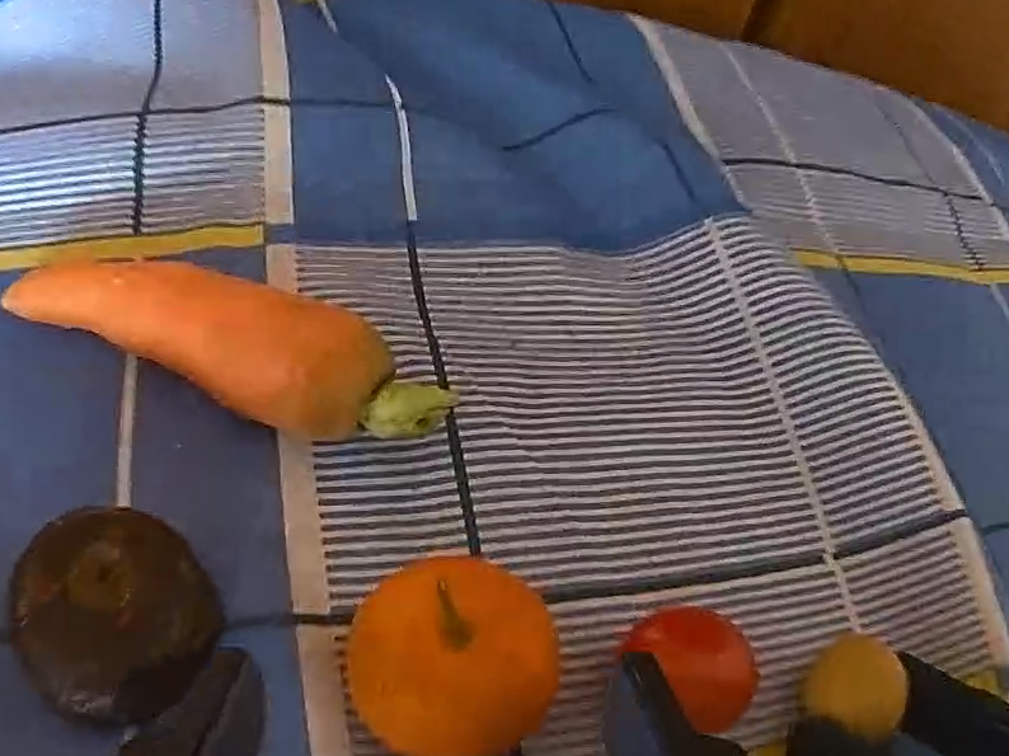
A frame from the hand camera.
Imagine a barrier running down the right edge of the frame. Which would be nearer to it sideways, the red tomato at (693,662) or the dark round fruit at (115,614)?
A: the red tomato B: the dark round fruit
Answer:
A: the red tomato
A mislabeled point sits on the dark round fruit at (115,614) although it was supposed to mark the red tomato at (693,662). Is the mistake an offset to the right or left?
A: right B: left
Answer:
B: left
With a dark bar growing down from the image's top, would the carrot at (216,344) stay uncovered longer than the dark round fruit at (115,614)?
A: no B: yes
Answer:
A: no
To push the carrot at (216,344) off the farther of the photo's left and right edges, which side of it do I poke, left or right?
A: right B: left
Answer:
B: left
Scanning the photo from top to bottom, do you reach the dark round fruit at (115,614) before the carrot at (216,344)?
A: yes B: no
Answer:
B: no
